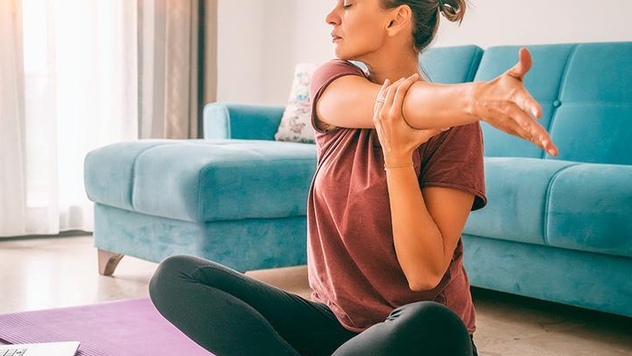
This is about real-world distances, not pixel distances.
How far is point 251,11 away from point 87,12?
110 centimetres

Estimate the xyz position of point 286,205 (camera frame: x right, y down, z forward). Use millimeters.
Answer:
(-98, 91, 2759)

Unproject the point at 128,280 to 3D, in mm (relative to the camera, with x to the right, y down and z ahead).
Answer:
(-658, 361, 2921)

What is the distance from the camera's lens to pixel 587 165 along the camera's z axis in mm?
2316

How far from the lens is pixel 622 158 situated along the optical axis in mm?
2677

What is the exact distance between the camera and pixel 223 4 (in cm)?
475

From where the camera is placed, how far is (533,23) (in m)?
3.46

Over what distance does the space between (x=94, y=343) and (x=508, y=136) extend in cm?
172

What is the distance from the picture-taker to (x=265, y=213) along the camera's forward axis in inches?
107

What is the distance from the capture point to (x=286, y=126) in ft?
11.6

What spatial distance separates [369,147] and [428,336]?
1.08 ft

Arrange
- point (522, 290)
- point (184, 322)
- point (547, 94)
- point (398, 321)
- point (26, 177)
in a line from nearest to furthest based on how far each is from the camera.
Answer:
point (398, 321), point (184, 322), point (522, 290), point (547, 94), point (26, 177)

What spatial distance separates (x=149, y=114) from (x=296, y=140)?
3.77 feet

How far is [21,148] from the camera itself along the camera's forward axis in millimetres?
3822

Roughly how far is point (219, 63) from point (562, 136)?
2395mm

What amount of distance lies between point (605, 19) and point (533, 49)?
0.33m

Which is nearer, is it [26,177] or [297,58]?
[26,177]

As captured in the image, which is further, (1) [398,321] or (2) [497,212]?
(2) [497,212]

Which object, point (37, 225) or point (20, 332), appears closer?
point (20, 332)

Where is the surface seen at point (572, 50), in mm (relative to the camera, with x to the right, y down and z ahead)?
(946, -469, 3010)

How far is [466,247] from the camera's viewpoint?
2.54 metres

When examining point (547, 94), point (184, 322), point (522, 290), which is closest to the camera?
point (184, 322)

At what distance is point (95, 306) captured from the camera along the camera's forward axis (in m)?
2.38
